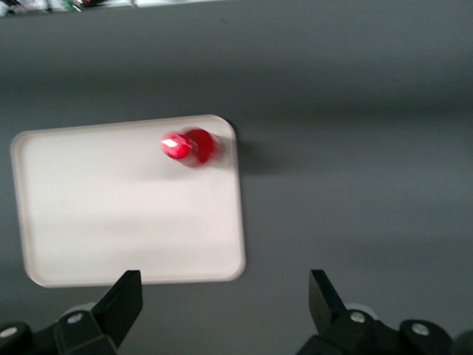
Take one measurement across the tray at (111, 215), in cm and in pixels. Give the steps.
Real size ≈ 38.6 cm
Opposite edges: (18, 214), (240, 196)
Size in pixels = √((240 - 18)² + (214 - 196)²) = 223 px
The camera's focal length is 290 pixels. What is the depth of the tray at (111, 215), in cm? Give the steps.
Distance from the camera = focal length · real size / size in pixels = 290 · 38.6 / 223 = 50.2 cm
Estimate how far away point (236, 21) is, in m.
0.450
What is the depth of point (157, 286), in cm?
48.3
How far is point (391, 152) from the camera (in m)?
0.449
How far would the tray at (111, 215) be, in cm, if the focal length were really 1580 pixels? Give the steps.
Distance from the camera = focal length · real size / size in pixels = 1580 · 38.6 / 223 = 273.5 cm
